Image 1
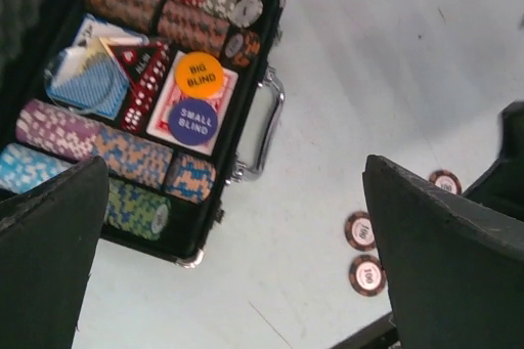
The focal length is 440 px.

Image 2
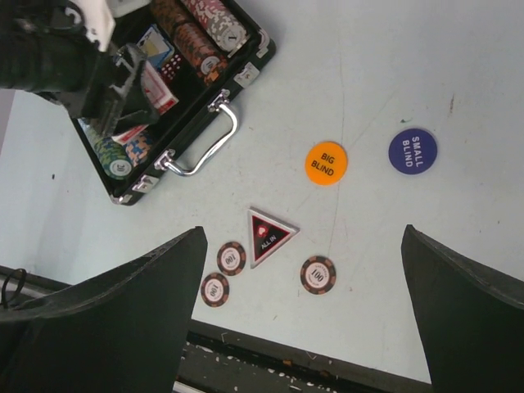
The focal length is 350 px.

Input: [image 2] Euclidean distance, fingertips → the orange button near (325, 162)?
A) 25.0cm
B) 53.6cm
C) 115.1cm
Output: A
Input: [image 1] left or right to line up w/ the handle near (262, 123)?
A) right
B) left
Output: A
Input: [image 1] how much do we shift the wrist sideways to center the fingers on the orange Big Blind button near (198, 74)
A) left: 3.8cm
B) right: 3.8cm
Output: A
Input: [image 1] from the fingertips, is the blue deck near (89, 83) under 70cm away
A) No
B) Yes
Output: B
